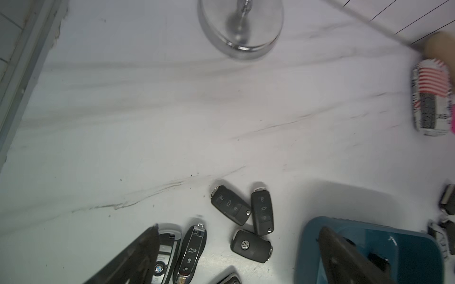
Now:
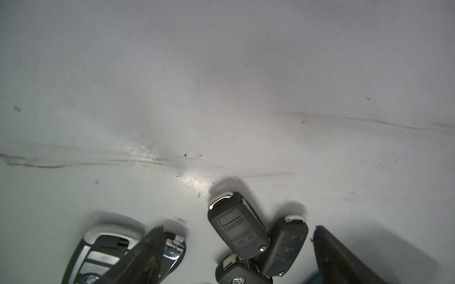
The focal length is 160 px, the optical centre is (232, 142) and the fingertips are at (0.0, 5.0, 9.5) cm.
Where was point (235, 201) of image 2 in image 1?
[221, 187]
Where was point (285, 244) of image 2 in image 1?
[259, 204]
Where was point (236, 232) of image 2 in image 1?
[228, 205]
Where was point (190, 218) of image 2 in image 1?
[204, 212]
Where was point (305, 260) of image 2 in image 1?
[288, 222]
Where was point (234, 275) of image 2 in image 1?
[241, 241]
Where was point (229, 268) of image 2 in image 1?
[236, 237]
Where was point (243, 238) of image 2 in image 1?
[233, 208]
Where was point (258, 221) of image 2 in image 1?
[239, 197]
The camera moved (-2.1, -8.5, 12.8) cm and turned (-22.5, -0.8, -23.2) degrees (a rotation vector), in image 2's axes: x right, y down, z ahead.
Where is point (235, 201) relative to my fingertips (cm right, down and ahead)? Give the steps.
In image 1: (221, 187)
Lens distortion: small
Without the rotation = (221, 187) rotated by (22.5, 0.8, 23.2) degrees = (220, 117)
Disparity in y = 117 - 201 = -84 px
Pixels from centre = 117 - 142 = -25 px
Depth = (focal length · move down - pixels from centre · move ahead) / disparity = (160 · (-8.5) - (-25) · 12.8) / (-84) = (-1360 - (-320)) / (-84) = -1040 / (-84) = 12.4 cm
Right of the camera ≈ 0.2 cm
Down from the camera ≈ 4.3 cm
Offset = (right, down, depth) - fingertips = (0.2, 4.3, 12.4) - (0.0, 5.0, 9.5) = (0.2, -0.7, 2.9) cm
Is that point where the fingertips would close? no
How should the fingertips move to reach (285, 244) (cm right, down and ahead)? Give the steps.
In image 1: (259, 204)
Lens distortion: small
Without the rotation = (259, 204) rotated by (22.5, 0.8, 23.2) degrees = (247, 145)
Disparity in y = 145 - 244 = -99 px
Pixels from centre = 145 - 142 = 3 px
Depth = (focal length · move down - pixels from centre · move ahead) / disparity = (160 · (-8.5) - 3 · 12.8) / (-99) = (-1360 - 38.4) / (-99) = -1398.4 / (-99) = 14.1 cm
Right of the camera ≈ 4.6 cm
Down from the camera ≈ 8.5 cm
Offset = (right, down, depth) - fingertips = (4.6, 8.5, 14.1) - (0.0, 5.0, 9.5) = (4.6, 3.5, 4.6) cm
Is that point where the fingertips would close? no
